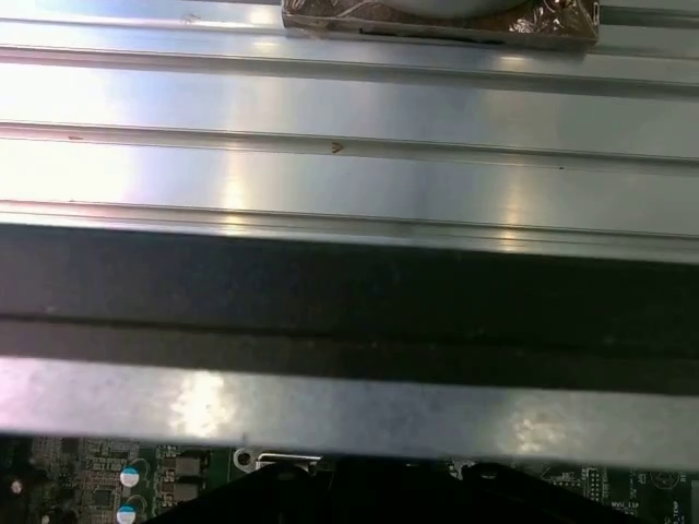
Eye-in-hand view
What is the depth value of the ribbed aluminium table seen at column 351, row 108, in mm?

About 222 mm.

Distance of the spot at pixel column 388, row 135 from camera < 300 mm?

Yes.

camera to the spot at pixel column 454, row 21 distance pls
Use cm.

About 21.4 cm.

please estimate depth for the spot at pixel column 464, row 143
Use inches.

About 8.7 in.

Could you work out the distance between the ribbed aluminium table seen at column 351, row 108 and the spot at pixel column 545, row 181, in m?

About 0.107 m.

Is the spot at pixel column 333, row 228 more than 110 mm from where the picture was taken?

Yes.

